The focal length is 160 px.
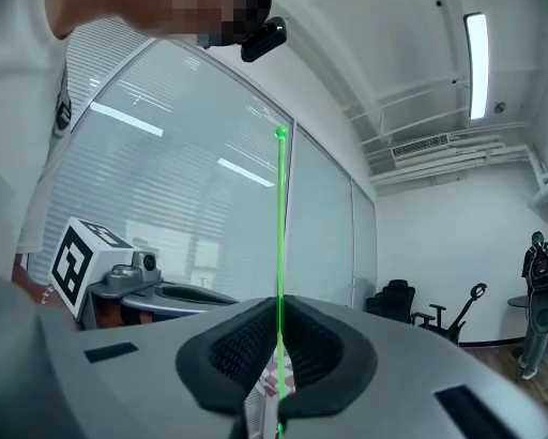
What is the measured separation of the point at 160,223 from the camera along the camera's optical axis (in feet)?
1.854

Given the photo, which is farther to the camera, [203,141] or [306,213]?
[306,213]

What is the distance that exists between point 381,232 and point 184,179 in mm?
2991

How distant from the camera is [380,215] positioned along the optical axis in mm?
2607

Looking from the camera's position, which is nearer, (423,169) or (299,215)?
(299,215)

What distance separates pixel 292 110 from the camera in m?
1.232

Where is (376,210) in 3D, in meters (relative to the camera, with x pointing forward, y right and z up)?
(2.640, 1.868, 0.163)

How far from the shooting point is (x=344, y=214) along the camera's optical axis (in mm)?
1571

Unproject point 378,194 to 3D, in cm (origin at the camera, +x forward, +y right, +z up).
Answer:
(273.2, 199.5, 48.1)

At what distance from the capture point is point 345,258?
1.470 meters

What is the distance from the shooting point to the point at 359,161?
2.213 m

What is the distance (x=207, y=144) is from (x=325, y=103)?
5.973ft

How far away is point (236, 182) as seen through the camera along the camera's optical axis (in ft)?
2.645

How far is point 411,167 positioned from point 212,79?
2735 millimetres

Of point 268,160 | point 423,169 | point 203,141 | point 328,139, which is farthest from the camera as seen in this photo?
point 423,169

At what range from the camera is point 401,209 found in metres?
2.352

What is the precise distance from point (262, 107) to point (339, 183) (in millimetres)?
1071

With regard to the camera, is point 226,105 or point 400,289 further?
point 400,289

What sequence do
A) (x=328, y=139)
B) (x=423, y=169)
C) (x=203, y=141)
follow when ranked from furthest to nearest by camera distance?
(x=423, y=169) → (x=328, y=139) → (x=203, y=141)

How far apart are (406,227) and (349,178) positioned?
1.499 meters

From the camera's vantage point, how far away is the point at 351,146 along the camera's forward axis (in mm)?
2084

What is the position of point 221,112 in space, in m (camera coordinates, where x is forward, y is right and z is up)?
(0.784, -0.300, 0.589)

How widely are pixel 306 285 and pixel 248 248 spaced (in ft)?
1.662
